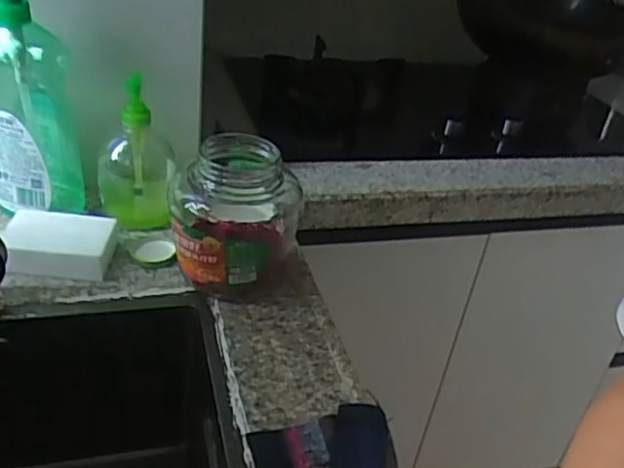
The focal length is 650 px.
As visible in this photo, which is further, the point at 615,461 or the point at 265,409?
the point at 265,409

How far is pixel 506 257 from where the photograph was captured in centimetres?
105.7

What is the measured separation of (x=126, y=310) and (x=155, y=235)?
0.387 ft

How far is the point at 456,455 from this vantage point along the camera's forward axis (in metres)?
1.376

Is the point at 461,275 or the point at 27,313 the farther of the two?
the point at 461,275

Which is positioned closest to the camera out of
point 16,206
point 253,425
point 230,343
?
point 253,425

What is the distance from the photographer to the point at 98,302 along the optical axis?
622 millimetres

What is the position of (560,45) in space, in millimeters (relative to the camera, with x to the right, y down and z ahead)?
(458, -347, 1192)

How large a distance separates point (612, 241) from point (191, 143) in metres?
0.750

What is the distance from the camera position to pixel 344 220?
0.873 meters

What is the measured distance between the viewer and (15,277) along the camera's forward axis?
2.063 ft

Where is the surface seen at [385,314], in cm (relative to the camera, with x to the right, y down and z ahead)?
(12.2, 13.4, 107.2)

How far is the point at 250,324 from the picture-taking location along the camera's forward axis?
0.619 metres

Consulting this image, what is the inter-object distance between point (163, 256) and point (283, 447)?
26.4cm

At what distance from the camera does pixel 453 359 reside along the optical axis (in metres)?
1.201

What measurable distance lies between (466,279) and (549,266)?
0.532ft

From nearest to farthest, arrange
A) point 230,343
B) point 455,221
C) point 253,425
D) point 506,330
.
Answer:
point 253,425, point 230,343, point 455,221, point 506,330

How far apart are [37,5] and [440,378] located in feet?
2.996

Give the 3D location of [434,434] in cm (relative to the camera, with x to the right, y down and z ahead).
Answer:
(24.8, 40.6, 131.3)

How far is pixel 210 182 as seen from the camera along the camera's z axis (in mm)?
600

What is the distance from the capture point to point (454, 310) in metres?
1.113

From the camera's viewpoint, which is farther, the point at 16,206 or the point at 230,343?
the point at 16,206

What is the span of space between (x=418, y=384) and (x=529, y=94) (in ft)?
1.865
